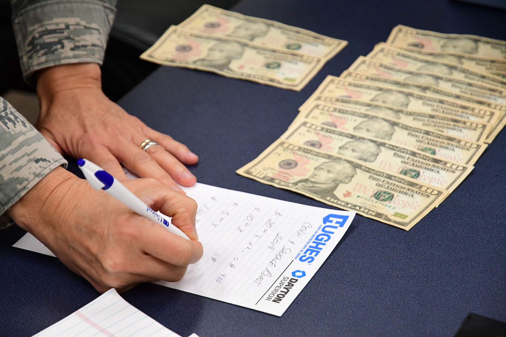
At its longest, the ten dollar bill at (344,184) measures roughly 14.8 cm.
Of the pair the ten dollar bill at (344,184) and the pen at (124,195), the one farther out is the ten dollar bill.
The physical length of the white paper at (254,246) comes to roughly 22.8 cm.
Measured in 3D, the distance from the pen at (124,195) to the white paper at (254,246) is 11.0 cm.
